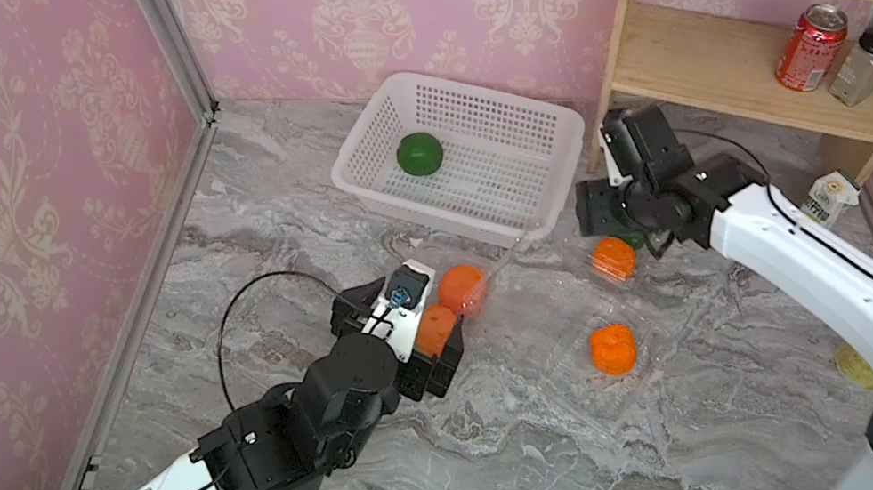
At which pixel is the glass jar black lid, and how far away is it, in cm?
(858, 84), 89.8 cm
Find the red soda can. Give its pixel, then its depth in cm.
(808, 52), 88.5 cm
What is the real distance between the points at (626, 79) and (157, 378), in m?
0.783
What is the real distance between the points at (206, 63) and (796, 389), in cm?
109.1
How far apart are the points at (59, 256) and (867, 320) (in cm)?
91.1
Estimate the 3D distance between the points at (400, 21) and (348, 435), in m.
0.743
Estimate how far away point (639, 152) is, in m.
0.665
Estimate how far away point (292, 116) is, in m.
1.214
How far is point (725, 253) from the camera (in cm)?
58.8
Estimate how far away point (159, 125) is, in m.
1.125
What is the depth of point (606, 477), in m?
0.825
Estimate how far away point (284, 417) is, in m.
0.577
